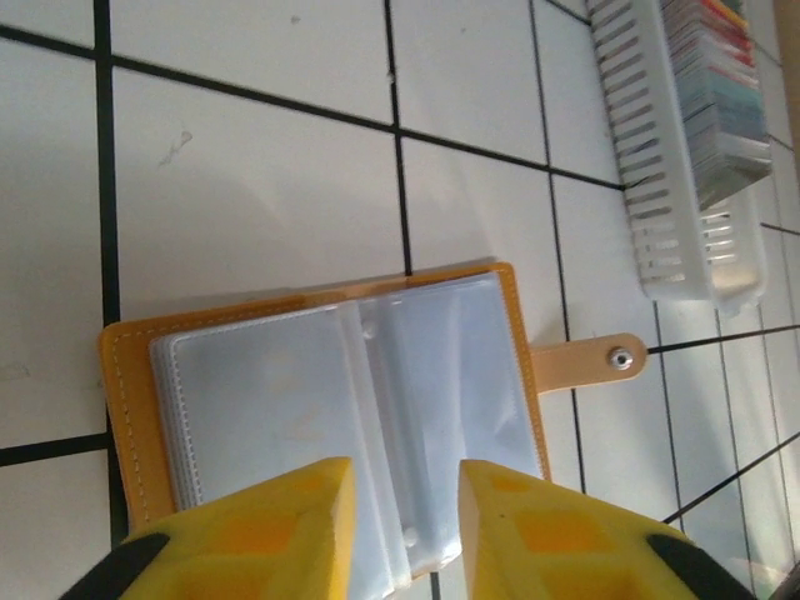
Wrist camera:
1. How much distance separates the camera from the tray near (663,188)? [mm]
274 millimeters
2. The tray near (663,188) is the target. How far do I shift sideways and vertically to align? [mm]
right 146 millimeters, up 8 millimeters
